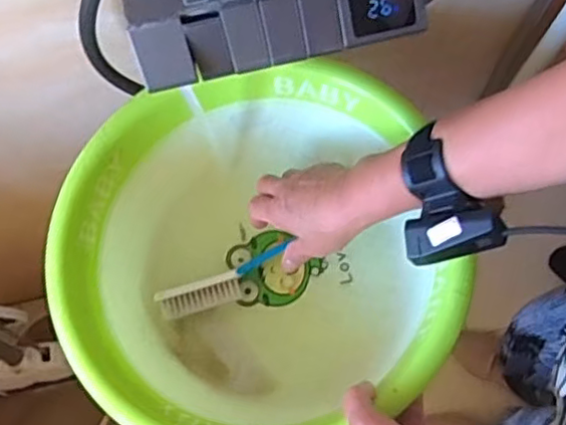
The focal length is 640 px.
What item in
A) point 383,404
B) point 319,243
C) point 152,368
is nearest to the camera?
point 383,404

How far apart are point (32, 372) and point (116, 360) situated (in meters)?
0.593

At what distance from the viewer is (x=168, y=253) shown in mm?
662

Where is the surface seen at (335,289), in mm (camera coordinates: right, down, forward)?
(54, 78, 646)

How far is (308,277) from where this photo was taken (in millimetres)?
651

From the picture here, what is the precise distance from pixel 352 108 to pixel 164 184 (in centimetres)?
21.1

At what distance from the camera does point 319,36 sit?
44.4 cm

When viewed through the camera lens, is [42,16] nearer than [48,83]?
Yes

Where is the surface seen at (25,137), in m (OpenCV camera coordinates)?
(-0.298, -0.087, 0.775)

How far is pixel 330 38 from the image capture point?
445 millimetres

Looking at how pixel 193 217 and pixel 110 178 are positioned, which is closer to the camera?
pixel 110 178

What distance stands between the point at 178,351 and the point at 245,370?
2.67 inches

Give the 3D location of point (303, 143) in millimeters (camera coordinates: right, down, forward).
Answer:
(22, -72, 674)

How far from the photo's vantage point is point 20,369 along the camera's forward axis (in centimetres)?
104.4

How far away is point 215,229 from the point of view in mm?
677

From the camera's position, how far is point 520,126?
413 mm

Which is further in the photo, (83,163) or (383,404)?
(83,163)

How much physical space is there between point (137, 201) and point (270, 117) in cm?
15.8

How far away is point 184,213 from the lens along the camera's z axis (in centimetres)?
67.3

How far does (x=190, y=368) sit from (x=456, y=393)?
2.611 feet

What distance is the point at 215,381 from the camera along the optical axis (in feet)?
2.021

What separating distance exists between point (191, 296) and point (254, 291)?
0.210 feet

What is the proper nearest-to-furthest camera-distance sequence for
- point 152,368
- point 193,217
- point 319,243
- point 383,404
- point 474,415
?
1. point 383,404
2. point 319,243
3. point 152,368
4. point 193,217
5. point 474,415
